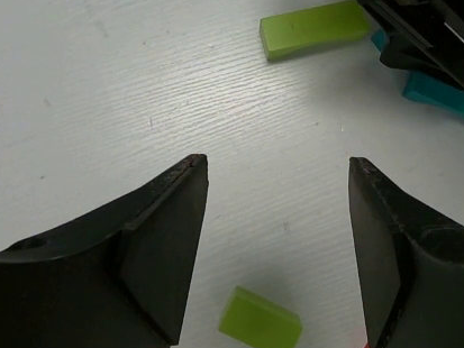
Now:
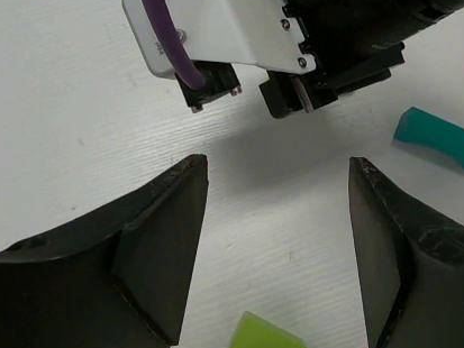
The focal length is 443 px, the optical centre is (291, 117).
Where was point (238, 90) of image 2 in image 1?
moved
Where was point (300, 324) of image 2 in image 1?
[295, 300]
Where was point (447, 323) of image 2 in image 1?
on the gripper
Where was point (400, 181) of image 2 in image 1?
[408, 145]
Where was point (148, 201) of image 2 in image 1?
on the gripper
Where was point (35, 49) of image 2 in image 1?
out of view
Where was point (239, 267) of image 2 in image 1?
[229, 240]
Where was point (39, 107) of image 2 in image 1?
out of view
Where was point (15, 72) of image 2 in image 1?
out of view
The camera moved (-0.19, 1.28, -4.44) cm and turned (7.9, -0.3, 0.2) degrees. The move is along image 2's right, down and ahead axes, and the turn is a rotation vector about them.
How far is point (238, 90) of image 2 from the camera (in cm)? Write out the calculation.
Same point in image 1: it moved, so can't triangulate
Depth by eye: about 19.1 cm
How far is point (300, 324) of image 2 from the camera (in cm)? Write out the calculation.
Same point in image 1: (295, 300)
Lens distortion: small
Without the rotation = (295, 300) rotated by (-7.9, 0.3, -0.2) degrees = (298, 376)
Parallax in y = 376 - 324 = 52 px
Pixels from centre = 376 - 117 = 259 px
Depth = (focal length * move down - pixels from centre * move ahead) / parallax = (443 * 1.28 - 259 * (-4.44)) / 52 = (567.04 - (-1149.96)) / 52 = 1717 / 52 = 33.0 cm
